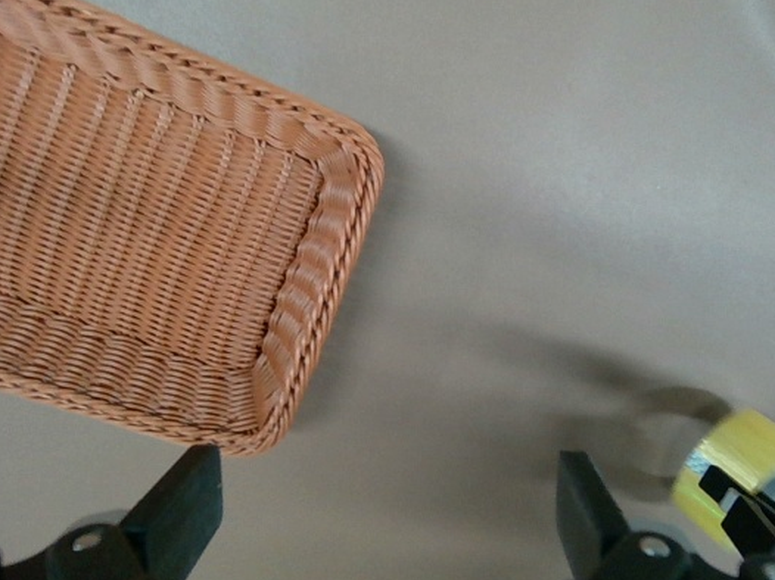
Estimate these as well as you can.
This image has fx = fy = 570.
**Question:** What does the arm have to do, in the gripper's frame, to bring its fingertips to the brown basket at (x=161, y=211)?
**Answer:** Left: 179mm, up: 79mm, forward: 250mm

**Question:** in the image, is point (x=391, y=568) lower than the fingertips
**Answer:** Yes

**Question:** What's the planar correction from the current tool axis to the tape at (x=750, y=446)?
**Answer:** Right: 264mm, down: 104mm

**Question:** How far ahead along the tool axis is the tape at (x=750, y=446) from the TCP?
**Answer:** 272mm

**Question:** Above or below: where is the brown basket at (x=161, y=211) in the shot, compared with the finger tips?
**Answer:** Above

